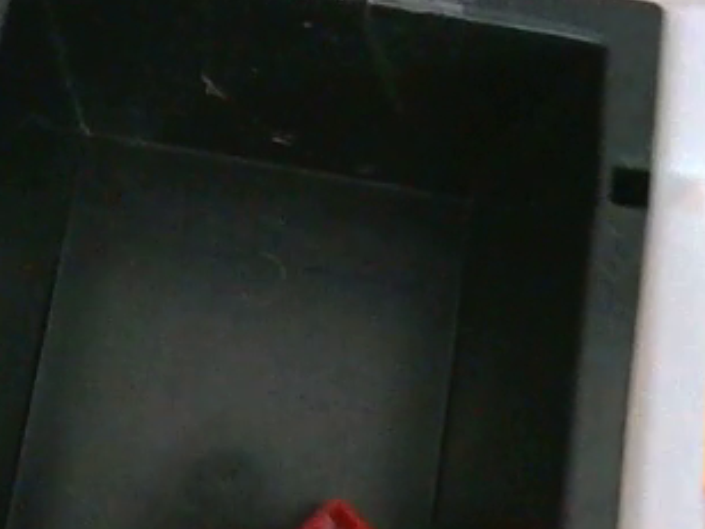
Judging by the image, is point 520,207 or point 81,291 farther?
point 81,291

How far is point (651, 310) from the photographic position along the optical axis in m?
0.15

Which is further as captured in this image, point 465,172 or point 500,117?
point 465,172

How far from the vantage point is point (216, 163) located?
0.22 meters

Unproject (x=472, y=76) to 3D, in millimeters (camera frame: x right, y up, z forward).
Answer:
(22, 34, 173)

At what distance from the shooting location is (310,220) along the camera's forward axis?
225mm

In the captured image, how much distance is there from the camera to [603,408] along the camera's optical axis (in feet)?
0.47

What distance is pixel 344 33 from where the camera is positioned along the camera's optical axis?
16.5 centimetres

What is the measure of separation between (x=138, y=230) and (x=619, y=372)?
0.396 ft

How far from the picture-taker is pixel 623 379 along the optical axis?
14.6 cm

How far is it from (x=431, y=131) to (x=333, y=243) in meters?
0.04

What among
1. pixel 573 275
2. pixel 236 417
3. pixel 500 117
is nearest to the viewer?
pixel 573 275

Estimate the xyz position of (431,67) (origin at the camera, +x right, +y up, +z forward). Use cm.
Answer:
(1.4, 3.6, 17.3)

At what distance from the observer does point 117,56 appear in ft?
0.59

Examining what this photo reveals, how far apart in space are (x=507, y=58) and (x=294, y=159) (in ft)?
0.23

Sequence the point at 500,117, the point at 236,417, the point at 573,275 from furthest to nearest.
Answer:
the point at 236,417 → the point at 500,117 → the point at 573,275

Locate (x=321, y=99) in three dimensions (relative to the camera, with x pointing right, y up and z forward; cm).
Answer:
(-0.7, 3.4, 19.0)

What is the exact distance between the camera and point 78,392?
20.5cm

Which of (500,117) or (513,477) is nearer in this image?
(513,477)

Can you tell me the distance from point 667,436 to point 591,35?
0.224ft

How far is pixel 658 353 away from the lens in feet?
0.48

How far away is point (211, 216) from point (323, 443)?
62 millimetres

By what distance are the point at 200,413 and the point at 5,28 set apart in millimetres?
98
